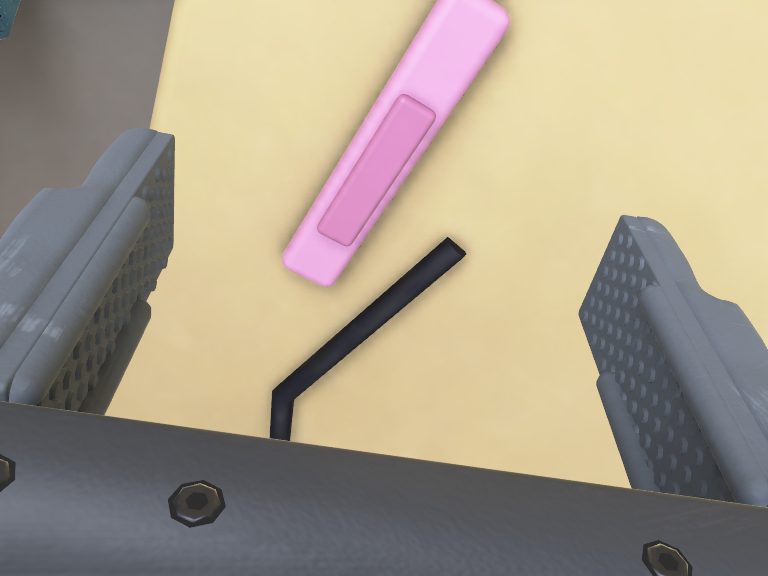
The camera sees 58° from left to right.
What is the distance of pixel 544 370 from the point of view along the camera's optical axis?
17.76 inches

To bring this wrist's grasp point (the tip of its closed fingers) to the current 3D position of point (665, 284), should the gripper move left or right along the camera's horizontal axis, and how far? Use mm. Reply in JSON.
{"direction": "right", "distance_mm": 50}

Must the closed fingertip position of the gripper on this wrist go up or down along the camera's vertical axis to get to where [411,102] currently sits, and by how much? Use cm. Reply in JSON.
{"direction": "up", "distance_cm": 7.6}

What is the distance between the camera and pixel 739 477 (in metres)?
0.092

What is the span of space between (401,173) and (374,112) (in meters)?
0.035

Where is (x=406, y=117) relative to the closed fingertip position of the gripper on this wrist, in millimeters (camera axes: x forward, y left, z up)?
(182, -9, 70)

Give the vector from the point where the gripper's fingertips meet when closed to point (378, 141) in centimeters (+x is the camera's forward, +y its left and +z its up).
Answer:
(18.9, 0.5, 6.0)

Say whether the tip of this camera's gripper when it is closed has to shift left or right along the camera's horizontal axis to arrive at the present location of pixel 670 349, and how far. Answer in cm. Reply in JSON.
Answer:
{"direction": "right", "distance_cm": 4.6}

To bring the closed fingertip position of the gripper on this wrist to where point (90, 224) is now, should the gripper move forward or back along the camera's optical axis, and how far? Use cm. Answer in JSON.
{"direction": "back", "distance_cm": 4.4}

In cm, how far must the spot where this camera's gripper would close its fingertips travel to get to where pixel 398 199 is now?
23.2

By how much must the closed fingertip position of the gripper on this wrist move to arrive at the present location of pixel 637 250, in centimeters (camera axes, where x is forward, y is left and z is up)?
(-1.4, -4.9, -0.5)

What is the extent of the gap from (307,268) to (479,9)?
0.541ft

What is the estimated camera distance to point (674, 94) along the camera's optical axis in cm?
34.5

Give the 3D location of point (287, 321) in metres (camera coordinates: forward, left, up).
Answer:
(0.432, 0.060, -0.021)

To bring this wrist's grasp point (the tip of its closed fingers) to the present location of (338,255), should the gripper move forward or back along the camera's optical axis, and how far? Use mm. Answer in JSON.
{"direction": "forward", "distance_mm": 234}

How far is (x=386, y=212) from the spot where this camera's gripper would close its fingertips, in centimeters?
23.5

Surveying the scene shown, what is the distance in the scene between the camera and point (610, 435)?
0.484 metres

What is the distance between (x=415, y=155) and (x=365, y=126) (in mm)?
29

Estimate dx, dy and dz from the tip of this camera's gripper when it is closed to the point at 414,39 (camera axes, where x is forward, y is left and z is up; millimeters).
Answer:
(171, -12, 104)

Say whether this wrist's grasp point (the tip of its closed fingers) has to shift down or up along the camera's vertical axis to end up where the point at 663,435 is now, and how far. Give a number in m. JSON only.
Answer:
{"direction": "down", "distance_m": 0.038}
